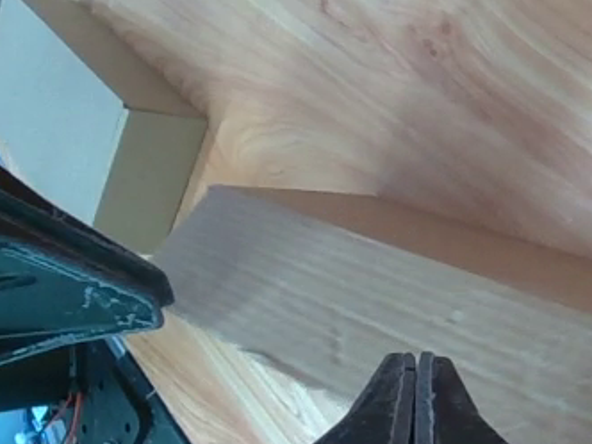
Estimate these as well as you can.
| the point at (193,113) observed depth (m) | 0.449 |
| depth gap the point at (232,407) vs the point at (432,122) (m) | 0.102 |
| d(the point at (232,407), the point at (56,175)) (m) | 0.169 |
| camera depth of the point at (280,72) (m) | 0.402 |
| camera-to-point at (482,18) distance (m) | 0.309 |
| nearer to lens (the point at (402,115) / the point at (56,175)) | point at (402,115) |
